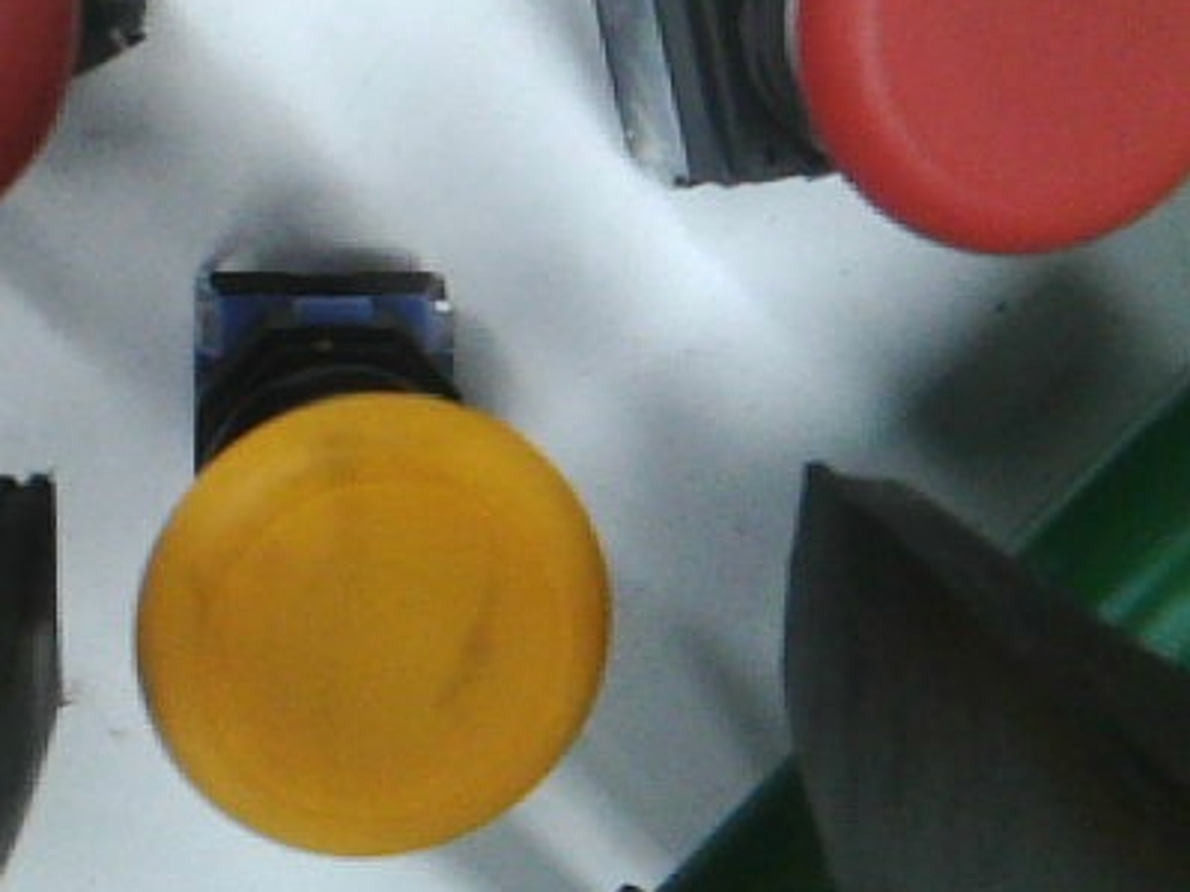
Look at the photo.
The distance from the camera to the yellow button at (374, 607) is 11.6 cm.
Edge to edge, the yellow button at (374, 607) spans 3.8 cm.
